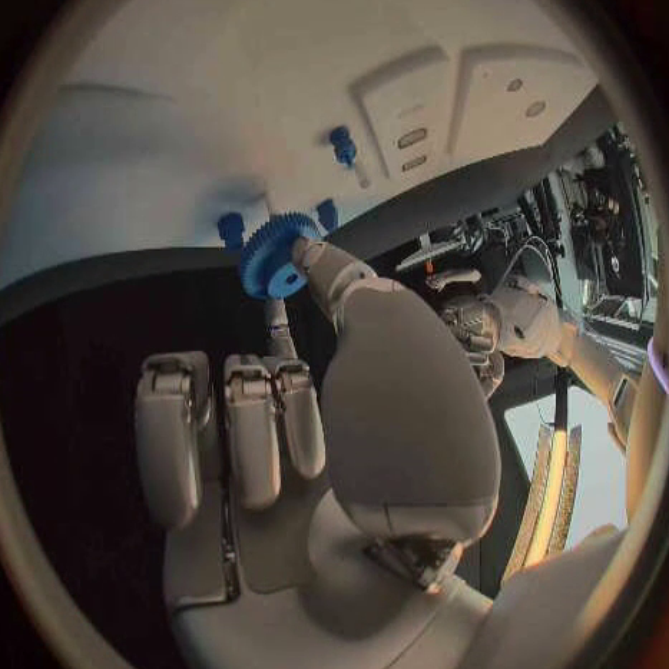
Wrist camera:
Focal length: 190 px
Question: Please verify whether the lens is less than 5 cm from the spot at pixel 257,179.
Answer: No

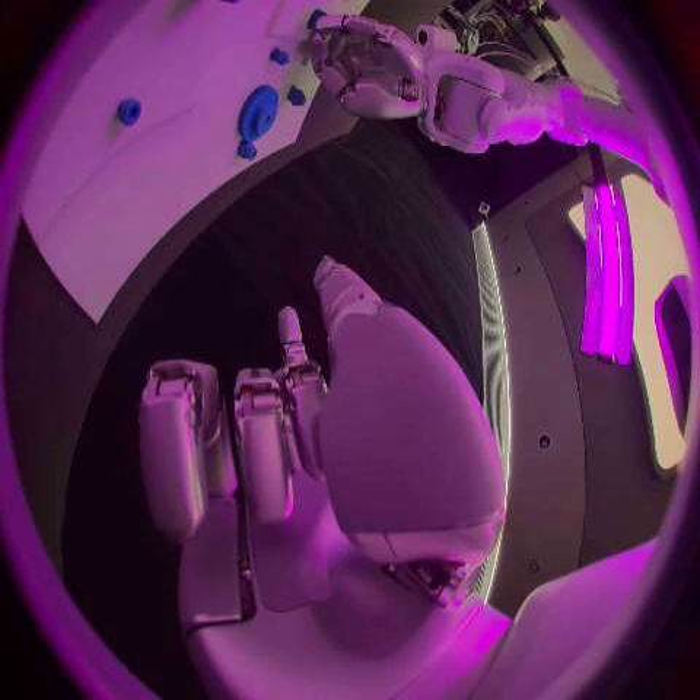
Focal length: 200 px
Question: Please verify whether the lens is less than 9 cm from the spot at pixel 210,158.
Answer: No

